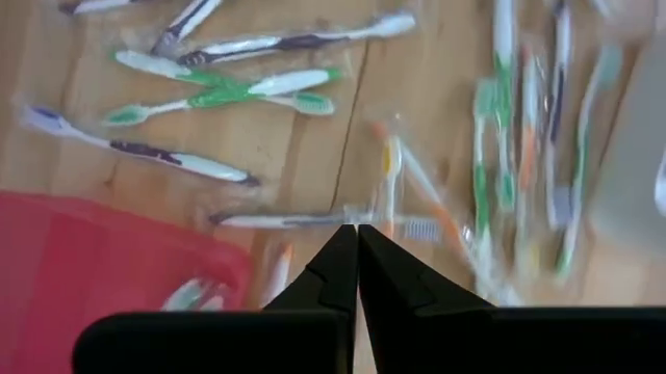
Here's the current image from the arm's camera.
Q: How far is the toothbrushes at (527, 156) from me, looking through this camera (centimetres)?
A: 26.5 centimetres
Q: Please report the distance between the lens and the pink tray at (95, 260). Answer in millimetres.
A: 268 millimetres
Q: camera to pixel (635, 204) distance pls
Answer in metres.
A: 0.226 metres
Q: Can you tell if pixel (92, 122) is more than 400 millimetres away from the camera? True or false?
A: False
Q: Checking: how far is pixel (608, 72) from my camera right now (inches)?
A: 10.4 inches
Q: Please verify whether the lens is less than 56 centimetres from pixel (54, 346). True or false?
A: True
